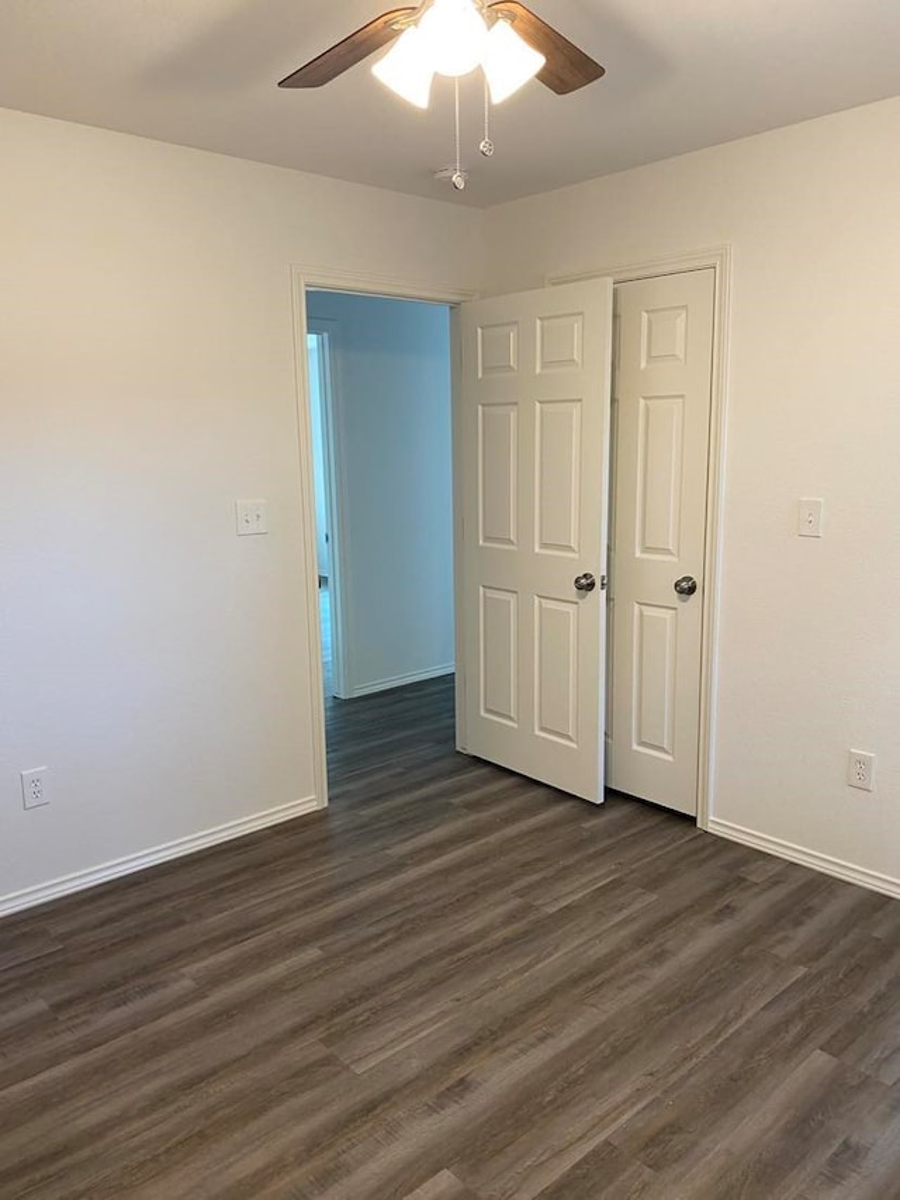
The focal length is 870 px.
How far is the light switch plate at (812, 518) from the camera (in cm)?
282.4
